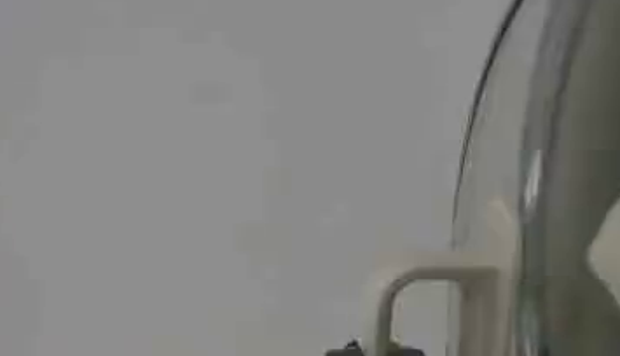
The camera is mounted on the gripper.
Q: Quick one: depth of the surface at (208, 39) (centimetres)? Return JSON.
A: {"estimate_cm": 47.9}
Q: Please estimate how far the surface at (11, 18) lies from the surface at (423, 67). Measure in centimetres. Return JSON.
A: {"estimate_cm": 34.3}
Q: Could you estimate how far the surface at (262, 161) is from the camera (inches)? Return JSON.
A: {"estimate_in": 19.0}
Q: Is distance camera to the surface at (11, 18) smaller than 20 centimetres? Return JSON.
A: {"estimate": false}
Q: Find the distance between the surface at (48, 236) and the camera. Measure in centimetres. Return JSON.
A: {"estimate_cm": 51.2}
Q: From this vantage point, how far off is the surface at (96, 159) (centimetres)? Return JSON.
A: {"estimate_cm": 50.0}
